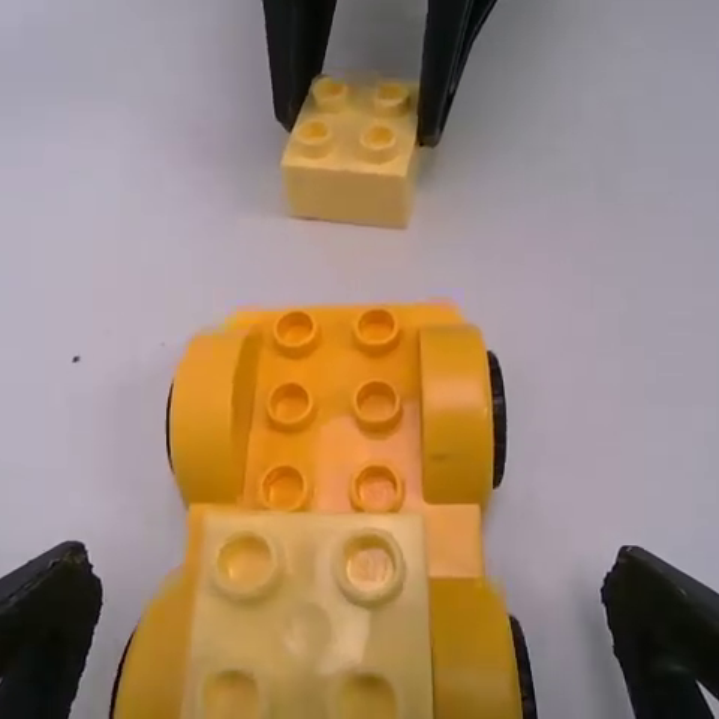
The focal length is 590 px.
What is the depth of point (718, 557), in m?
0.11
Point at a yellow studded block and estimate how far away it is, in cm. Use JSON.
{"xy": [351, 153], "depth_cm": 14.5}
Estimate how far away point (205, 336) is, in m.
0.11
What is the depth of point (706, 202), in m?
0.15
